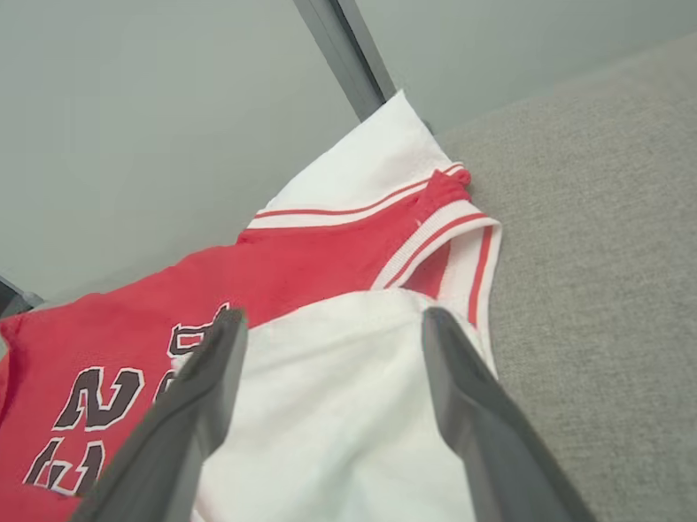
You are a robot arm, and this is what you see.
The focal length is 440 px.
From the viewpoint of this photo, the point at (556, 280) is 17.3 cm away.
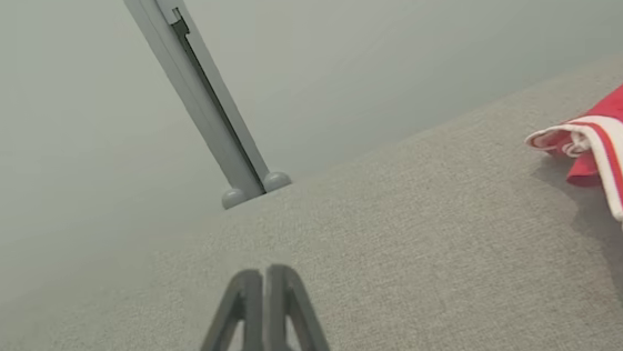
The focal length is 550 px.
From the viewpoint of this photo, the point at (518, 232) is 31.3 cm away.
